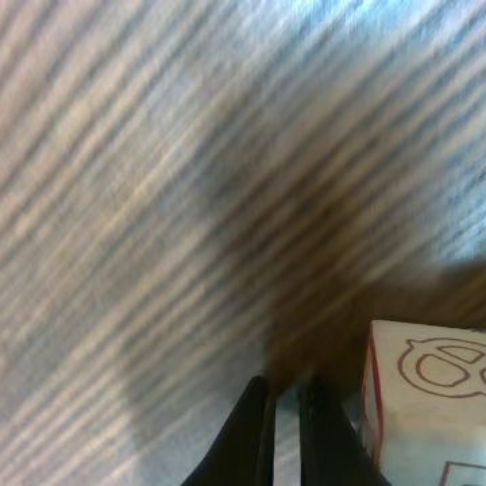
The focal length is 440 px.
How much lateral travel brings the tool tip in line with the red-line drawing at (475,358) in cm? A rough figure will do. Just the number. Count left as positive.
-3

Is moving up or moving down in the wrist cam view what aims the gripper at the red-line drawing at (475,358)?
up

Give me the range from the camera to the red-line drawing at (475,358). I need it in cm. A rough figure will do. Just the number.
7

